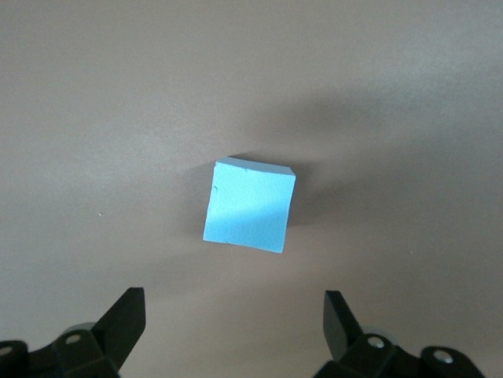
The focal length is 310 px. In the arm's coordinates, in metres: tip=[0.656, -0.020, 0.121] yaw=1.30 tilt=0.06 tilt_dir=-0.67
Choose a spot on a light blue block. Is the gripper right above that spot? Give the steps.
Light blue block: at (250, 197)
Going straight down, the gripper lands at: (246, 240)
Offset right in the picture ≈ 0.008 m
Offset up in the picture ≈ 0.051 m
Picture right, in the arm's axes = (cos(yaw), sin(yaw)) = (cos(1.30), sin(1.30)) = (0.267, 0.964)
Picture up, in the arm's axes = (-sin(yaw), cos(yaw)) = (-0.964, 0.267)
Move = offset right * picture right + offset up * picture up = 0.008 * (0.267, 0.964) + 0.051 * (-0.964, 0.267) = (-0.047, 0.021) m
Target = tip + move = (0.656, -0.020) + (-0.047, 0.021) = (0.609, 0.001) m
Distance to move = sqrt((-0.047)^2 + 0.021^2) = 0.051 m
Lined up (within 0.02 m)? 0.051 >= 0.02, so no
